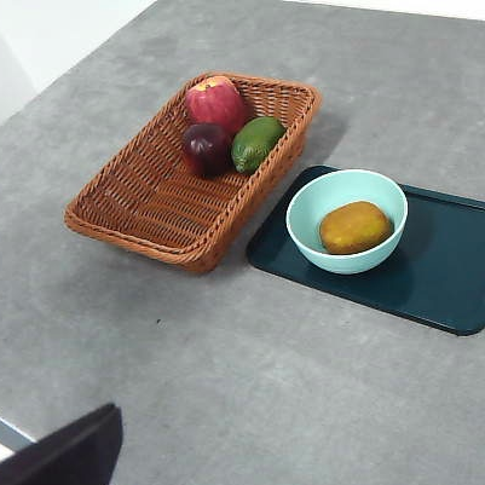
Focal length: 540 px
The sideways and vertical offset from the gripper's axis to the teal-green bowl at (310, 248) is 1.2 cm left and 9.0 cm down.
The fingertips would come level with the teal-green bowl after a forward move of 42.5 cm.
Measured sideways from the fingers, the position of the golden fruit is 3.5 cm right.
